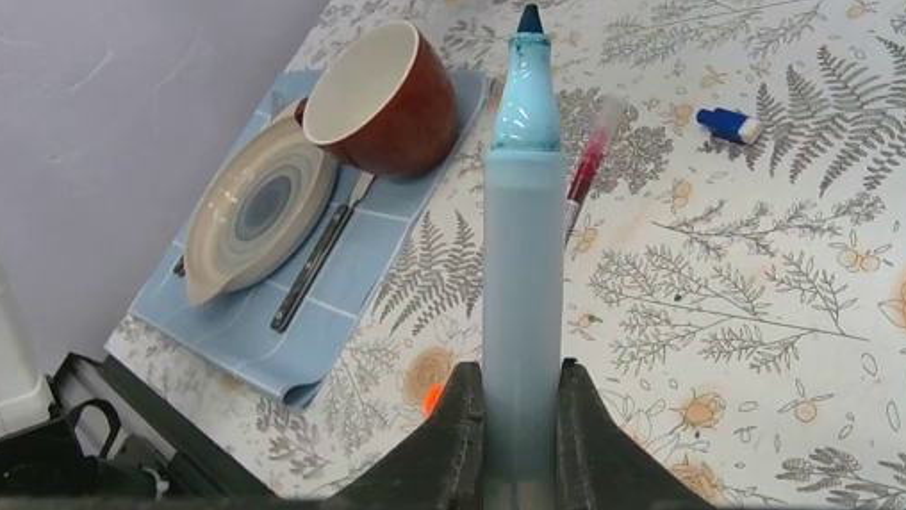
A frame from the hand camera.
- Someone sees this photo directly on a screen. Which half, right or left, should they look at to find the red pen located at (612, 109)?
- Right.
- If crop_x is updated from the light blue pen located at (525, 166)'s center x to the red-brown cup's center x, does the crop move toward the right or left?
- Left.
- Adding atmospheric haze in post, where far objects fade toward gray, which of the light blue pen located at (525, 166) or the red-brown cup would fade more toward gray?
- The red-brown cup.
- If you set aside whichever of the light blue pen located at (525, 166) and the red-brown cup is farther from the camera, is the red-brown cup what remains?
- No.
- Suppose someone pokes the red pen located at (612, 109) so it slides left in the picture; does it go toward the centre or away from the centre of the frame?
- Toward the centre.
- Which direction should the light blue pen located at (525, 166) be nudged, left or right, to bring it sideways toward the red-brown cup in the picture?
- Left.
